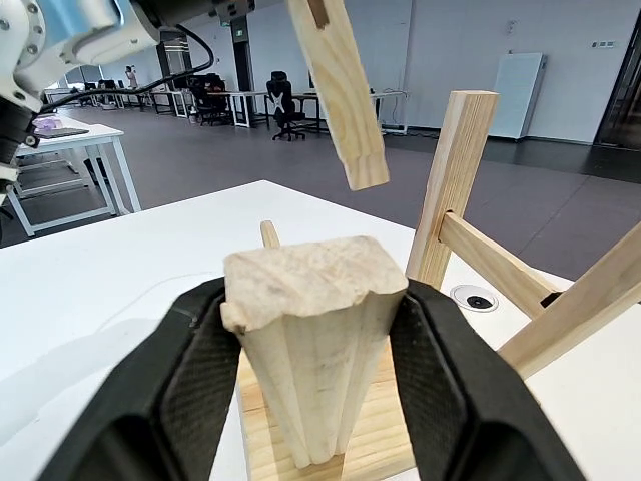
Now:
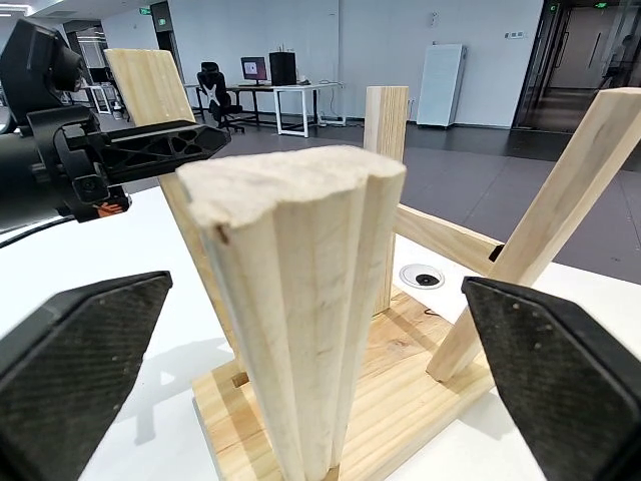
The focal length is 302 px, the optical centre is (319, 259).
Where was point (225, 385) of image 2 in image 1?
hidden
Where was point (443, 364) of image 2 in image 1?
hidden
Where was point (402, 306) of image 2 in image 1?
hidden
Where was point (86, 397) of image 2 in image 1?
on the gripper
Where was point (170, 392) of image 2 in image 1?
hidden
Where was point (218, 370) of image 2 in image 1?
hidden
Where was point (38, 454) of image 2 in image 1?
on the gripper
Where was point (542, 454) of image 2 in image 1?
on the gripper
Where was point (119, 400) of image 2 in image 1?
on the gripper
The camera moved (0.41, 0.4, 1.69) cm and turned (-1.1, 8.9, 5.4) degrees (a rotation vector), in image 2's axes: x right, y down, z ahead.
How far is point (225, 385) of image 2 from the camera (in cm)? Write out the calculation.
Match in image 1: hidden, so can't triangulate
Depth ≈ 25.2 cm
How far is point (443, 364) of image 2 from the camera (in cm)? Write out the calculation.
Match in image 1: hidden, so can't triangulate
Depth ≈ 23.8 cm
